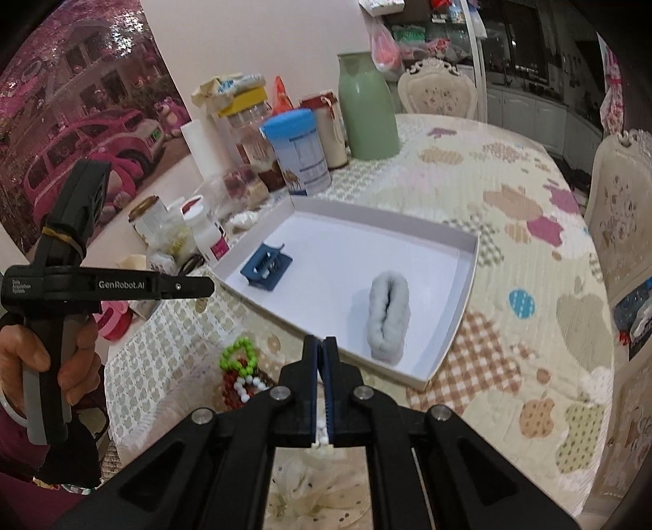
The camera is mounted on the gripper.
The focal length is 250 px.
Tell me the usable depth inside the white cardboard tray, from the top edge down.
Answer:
0.025 metres
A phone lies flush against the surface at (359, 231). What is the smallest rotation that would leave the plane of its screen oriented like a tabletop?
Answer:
2 deg
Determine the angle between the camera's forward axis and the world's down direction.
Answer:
46 deg
